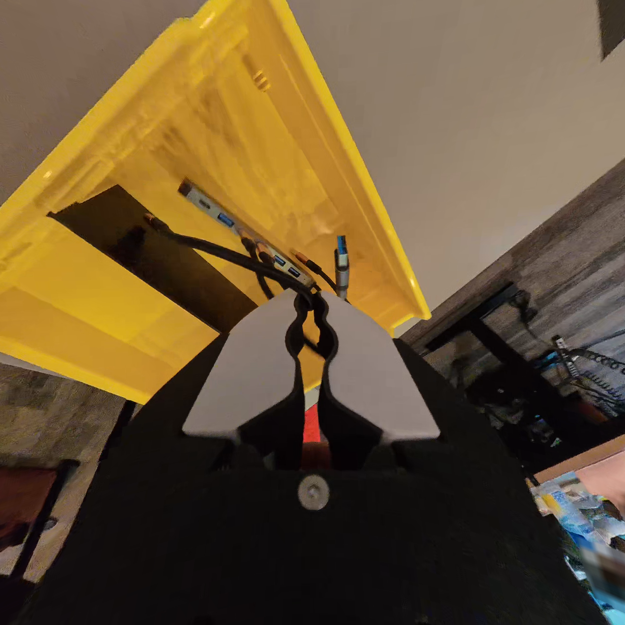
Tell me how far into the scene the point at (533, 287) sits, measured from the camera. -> 145.7 cm.
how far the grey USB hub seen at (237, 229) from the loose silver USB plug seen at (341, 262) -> Approximately 11.7 cm.
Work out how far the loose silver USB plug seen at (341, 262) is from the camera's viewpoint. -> That's 15.7 cm.
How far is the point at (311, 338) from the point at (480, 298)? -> That's roughly 147.0 cm.
